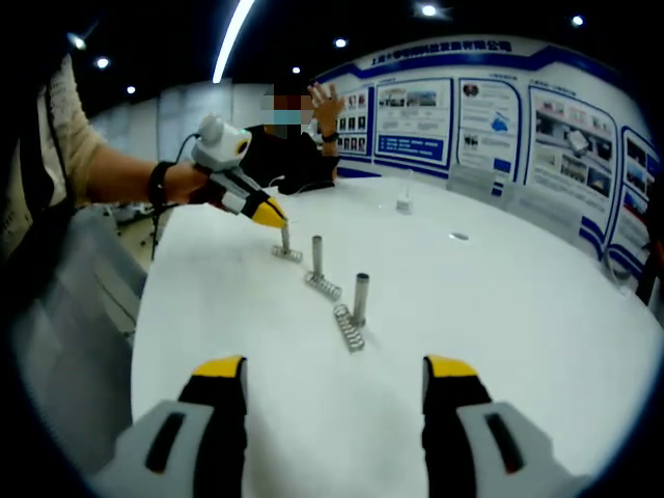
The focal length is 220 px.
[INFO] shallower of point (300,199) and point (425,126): point (300,199)
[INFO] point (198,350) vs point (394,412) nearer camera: point (394,412)
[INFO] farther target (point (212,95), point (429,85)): point (212,95)
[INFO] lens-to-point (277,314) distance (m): 0.220
